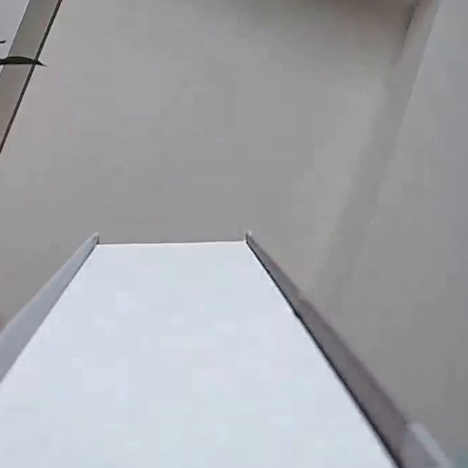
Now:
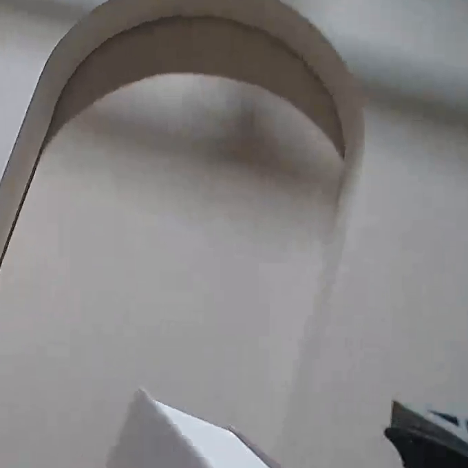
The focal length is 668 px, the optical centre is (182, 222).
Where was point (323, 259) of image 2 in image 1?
[386, 91]
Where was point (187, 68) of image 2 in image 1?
out of view
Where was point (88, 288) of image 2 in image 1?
[128, 102]
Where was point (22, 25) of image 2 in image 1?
out of view
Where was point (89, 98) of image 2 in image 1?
out of view
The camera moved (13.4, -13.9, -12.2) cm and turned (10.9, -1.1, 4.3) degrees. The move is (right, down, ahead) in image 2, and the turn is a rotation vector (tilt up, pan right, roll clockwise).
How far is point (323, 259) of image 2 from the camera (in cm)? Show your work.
In image 1: (386, 91)
Lens distortion: small
Corrected for the turn = (386, 91) rotated by (-10.9, 1.1, -4.3) degrees = (390, 204)
Parallax in x = 390 - 323 = 67 px
Pixels from centre = 390 - 182 = 208 px
Depth = (focal length × move right - pixels from centre × move ahead) / parallax = (668 × 13.4 - 208 × (-12.2)) / 67 = (8951.2 - (-2537.6)) / 67 = 11488.8 / 67 = 171.5 cm
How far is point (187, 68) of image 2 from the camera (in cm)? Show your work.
In image 1: out of view, so can't triangulate
Depth ≈ 182.8 cm
